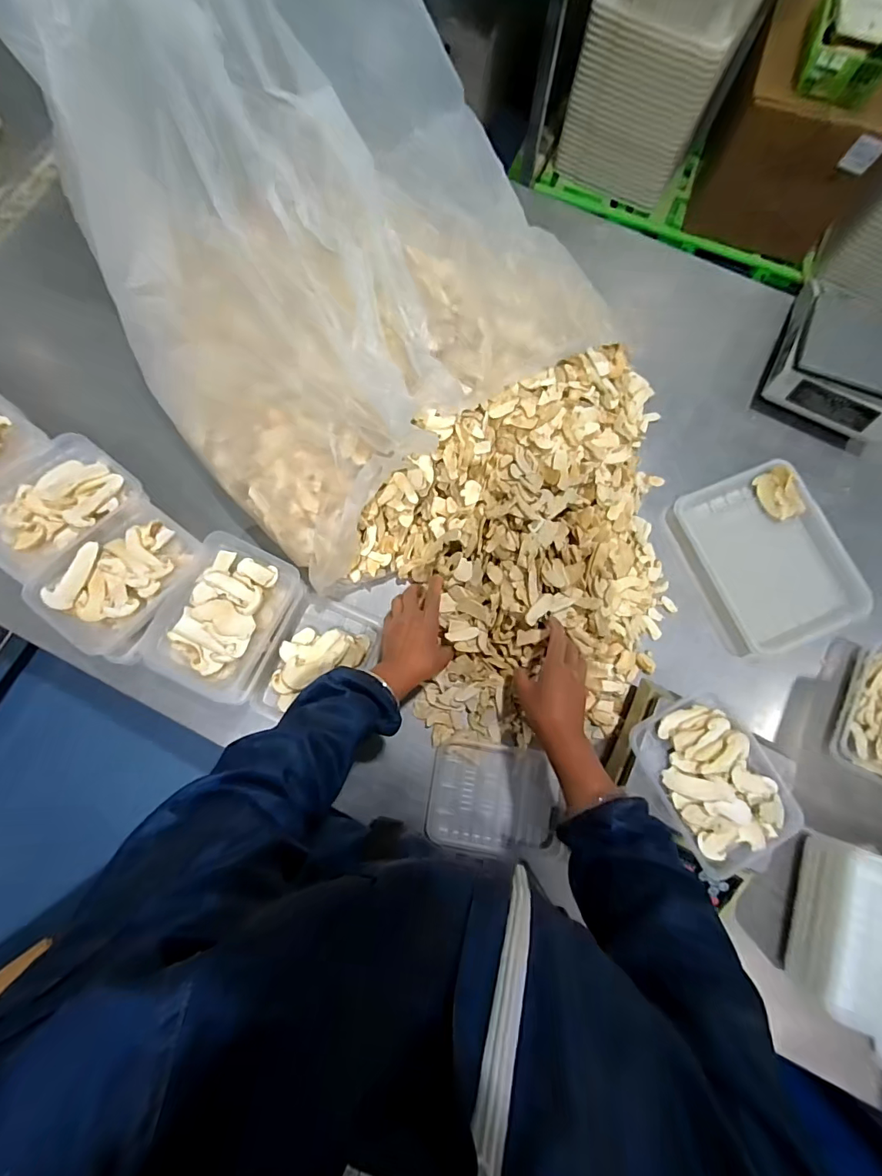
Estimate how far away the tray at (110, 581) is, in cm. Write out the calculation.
Opposite edges: (167, 516), (61, 636)
Actual size ~ 20.9 cm
Apparent size = sqrt((167 - 61)**2 + (636 - 516)**2) = 160 px
Focal length ~ 460 px
Distance from the camera = focal length * actual size / apparent size = 460 * 20.9 / 160 = 60.1 cm
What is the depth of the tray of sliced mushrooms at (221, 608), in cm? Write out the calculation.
Opposite edges: (259, 549), (184, 688)
Actual size ~ 20.6 cm
Apparent size = sqrt((259 - 184)**2 + (688 - 549)**2) = 158 px
Distance from the camera = focal length * actual size / apparent size = 460 * 20.6 / 158 = 60.0 cm
